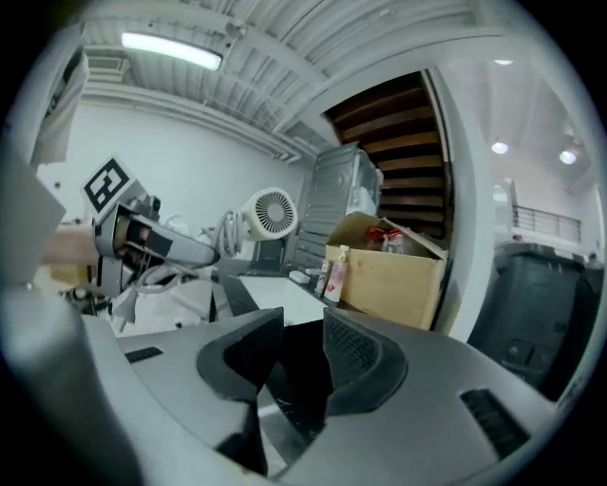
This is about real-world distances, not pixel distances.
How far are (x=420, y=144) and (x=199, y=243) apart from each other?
1.94 m

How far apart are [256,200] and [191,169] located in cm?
236.5

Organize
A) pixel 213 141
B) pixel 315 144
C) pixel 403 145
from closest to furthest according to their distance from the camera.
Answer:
1. pixel 403 145
2. pixel 213 141
3. pixel 315 144

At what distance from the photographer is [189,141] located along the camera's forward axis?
1500 mm

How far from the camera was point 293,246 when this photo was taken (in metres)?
2.90

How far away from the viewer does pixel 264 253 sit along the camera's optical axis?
97.53 inches

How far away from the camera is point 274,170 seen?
244.7cm

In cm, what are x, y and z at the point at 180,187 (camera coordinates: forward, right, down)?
(159.2, -174.2, -77.3)

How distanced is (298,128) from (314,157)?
0.60m

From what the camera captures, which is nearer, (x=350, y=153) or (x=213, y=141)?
(x=350, y=153)

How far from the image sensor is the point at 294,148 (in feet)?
7.16

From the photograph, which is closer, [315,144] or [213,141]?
[213,141]

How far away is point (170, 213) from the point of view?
61.66 inches

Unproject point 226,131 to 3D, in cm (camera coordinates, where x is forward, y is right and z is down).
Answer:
(169.3, -117.5, -168.9)

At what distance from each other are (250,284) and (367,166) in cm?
127.5

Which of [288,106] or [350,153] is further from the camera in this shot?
[288,106]

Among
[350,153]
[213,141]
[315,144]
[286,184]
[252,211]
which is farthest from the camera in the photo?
[286,184]

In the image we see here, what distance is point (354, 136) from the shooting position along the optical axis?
1.49m

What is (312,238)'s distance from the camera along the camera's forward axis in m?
1.21

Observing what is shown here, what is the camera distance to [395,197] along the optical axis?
1832 mm

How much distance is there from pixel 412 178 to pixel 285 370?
2.19 metres

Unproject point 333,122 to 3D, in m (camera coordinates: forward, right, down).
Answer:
(1.496, 0.394, -1.552)

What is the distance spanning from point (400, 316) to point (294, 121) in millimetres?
2261
